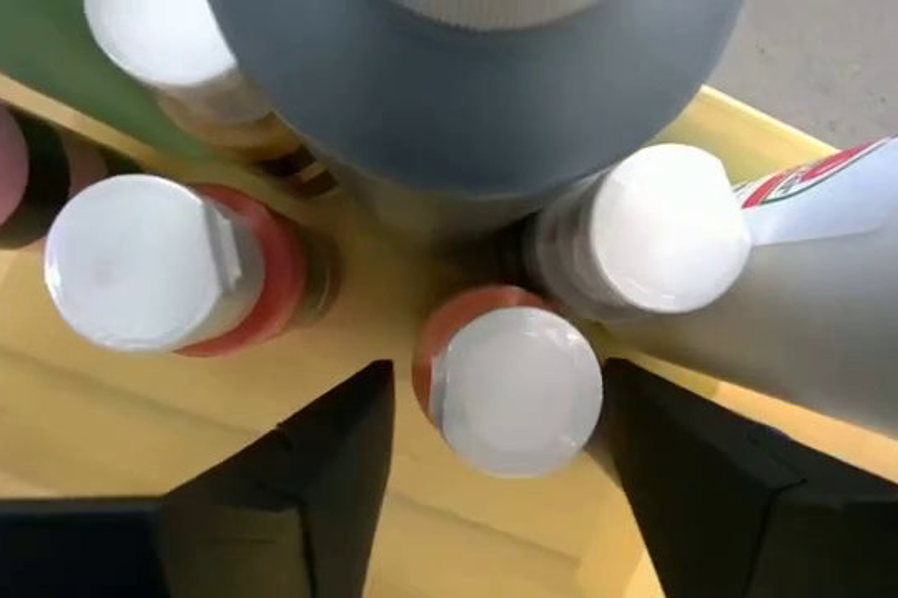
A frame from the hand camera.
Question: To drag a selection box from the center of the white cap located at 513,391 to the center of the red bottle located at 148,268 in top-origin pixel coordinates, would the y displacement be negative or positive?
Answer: negative

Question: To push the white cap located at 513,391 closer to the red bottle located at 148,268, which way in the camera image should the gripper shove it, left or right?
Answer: left

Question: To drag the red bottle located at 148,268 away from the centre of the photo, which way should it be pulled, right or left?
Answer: left

